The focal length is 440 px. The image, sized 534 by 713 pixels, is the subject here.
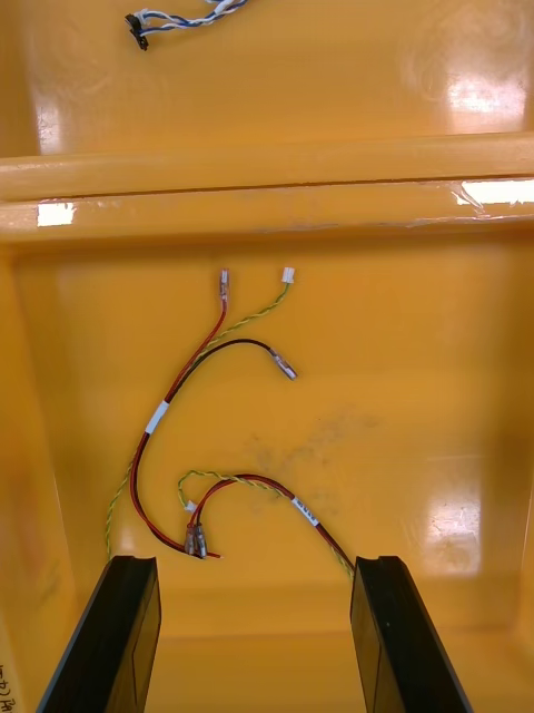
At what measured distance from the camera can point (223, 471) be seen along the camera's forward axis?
271mm

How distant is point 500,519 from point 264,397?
17.5 cm

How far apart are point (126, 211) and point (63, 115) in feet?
0.308

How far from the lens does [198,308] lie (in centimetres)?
24.5

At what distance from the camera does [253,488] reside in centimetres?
27.4

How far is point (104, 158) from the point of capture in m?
0.167

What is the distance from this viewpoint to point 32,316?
247 millimetres

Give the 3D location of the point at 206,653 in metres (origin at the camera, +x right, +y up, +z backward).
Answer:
(-0.035, -0.203, -0.298)

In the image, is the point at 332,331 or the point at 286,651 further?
the point at 286,651

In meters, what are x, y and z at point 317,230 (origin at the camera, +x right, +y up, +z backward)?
(0.024, 0.050, -0.176)

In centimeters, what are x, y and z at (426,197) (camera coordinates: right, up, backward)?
(6.6, 6.1, -16.9)

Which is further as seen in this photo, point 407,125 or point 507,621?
point 507,621

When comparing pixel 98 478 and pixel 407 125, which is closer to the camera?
pixel 407 125

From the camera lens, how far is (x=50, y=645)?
0.265 metres

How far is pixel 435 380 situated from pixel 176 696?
255 millimetres

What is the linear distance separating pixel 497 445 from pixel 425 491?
2.06 inches

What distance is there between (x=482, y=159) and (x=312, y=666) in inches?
12.10

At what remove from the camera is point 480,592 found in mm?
296

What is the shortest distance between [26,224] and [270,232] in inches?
3.80

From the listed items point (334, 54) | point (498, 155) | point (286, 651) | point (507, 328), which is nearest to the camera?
point (498, 155)

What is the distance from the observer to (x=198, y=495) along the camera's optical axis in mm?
274

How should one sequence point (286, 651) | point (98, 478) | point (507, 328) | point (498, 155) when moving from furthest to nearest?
1. point (286, 651)
2. point (98, 478)
3. point (507, 328)
4. point (498, 155)

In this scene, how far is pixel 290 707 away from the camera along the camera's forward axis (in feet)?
0.865
